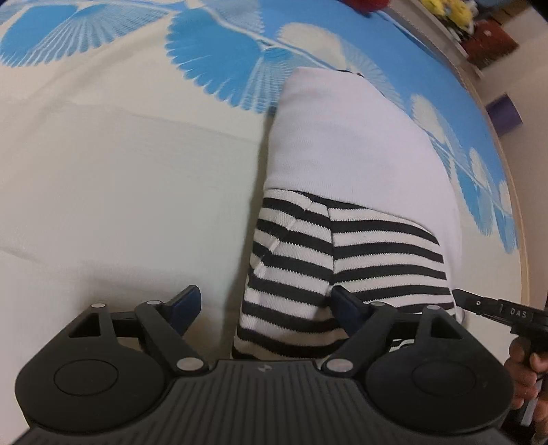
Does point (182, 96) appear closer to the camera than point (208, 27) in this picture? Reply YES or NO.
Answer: YES.
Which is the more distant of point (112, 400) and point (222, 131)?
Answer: Point (222, 131).
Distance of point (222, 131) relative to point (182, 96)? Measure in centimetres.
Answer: 5.8 cm.
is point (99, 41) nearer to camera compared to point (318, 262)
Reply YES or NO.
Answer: NO.
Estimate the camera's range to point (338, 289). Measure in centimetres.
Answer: 13.3 cm.
